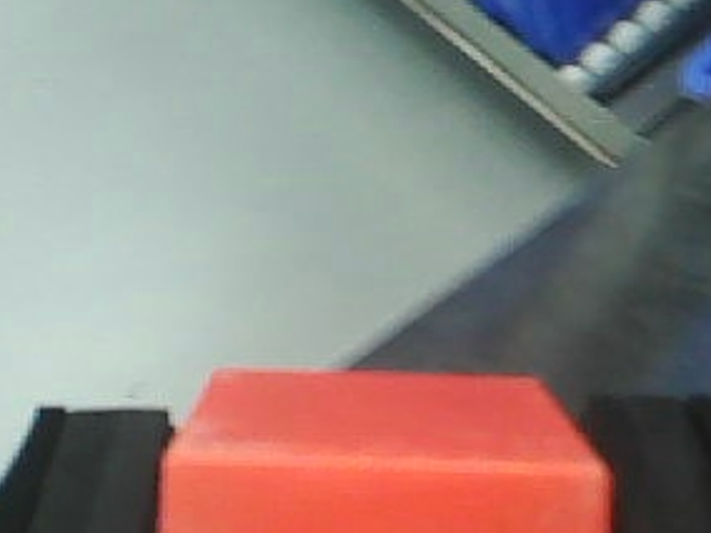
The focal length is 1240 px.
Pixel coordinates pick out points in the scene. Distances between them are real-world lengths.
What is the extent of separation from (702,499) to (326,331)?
3.668 feet

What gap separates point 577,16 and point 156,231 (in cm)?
42.9

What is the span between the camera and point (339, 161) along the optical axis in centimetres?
112.3

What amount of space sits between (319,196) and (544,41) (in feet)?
0.817

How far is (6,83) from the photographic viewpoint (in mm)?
1244

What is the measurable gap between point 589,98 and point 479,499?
1.043 metres

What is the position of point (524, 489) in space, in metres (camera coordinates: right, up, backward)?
(0.013, -0.017, -0.100)

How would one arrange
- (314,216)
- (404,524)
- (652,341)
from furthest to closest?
(314,216)
(652,341)
(404,524)

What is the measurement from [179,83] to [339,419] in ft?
3.614

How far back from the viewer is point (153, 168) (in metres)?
1.140

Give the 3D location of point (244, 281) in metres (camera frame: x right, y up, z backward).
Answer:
(-0.109, -0.014, -1.214)

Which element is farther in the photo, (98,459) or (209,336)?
(209,336)

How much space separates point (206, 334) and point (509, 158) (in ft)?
1.168

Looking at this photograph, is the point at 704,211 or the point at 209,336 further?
the point at 209,336

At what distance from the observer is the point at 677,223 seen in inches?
13.41

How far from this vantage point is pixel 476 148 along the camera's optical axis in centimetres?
114.1

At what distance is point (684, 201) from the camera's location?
1.128 feet

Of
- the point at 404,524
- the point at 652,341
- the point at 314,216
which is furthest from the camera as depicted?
the point at 314,216

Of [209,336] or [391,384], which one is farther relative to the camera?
[209,336]

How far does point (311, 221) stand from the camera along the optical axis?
1101 mm

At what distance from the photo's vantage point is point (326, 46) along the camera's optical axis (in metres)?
1.188

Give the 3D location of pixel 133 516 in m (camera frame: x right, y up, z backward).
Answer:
(-0.018, -0.020, -0.102)

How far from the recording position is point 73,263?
114.3 cm
